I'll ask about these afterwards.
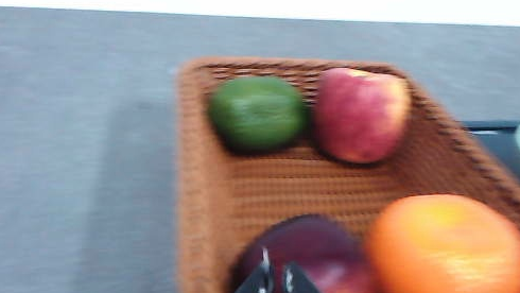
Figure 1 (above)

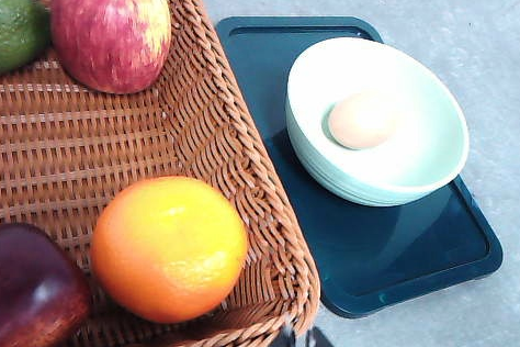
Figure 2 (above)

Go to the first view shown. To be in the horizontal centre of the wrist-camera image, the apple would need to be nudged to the left.
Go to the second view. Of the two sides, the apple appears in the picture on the left.
